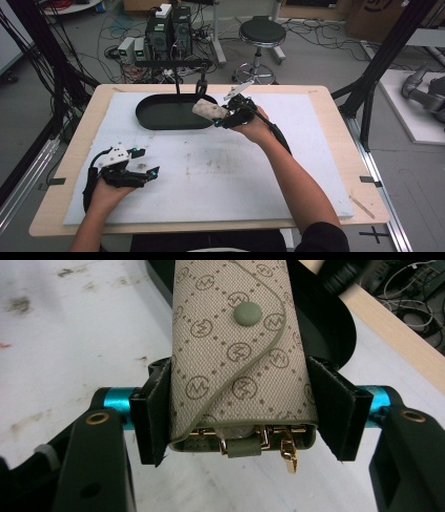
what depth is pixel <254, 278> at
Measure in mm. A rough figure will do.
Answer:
~113 mm
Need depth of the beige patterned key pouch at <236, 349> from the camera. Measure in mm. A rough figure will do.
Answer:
~96 mm
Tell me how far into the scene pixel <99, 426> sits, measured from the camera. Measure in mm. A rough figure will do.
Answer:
~68 mm
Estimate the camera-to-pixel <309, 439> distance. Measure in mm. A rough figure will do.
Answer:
~97 mm
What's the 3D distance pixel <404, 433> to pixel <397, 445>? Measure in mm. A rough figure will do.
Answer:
~4 mm
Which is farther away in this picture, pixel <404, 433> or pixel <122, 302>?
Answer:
pixel <122, 302>
